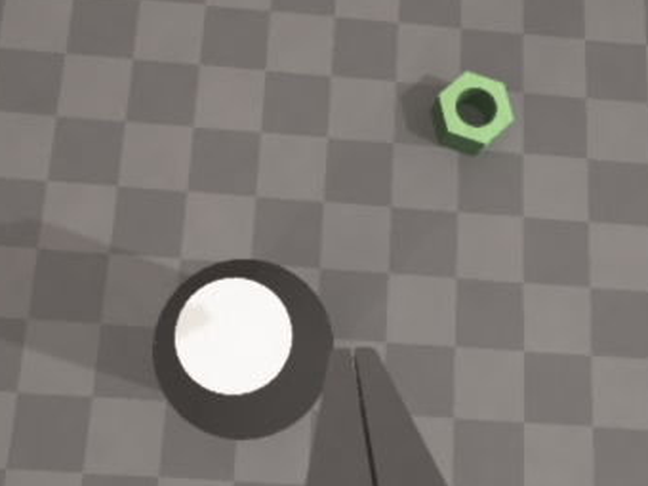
the nut near (483, 101) left/right of gripper	Right.
fingertip offset to the spot at pixel (511, 67)	Right: 123 mm / up: 2 mm / forward: 280 mm.
jaw tips to the bottle near (243, 349) forward along the gripper's pointing direction	27 mm.
jaw tip to the spot at pixel (48, 267) distance	258 mm.
lateral gap from the jaws to the bottle near (243, 349)	Left: 25 mm.
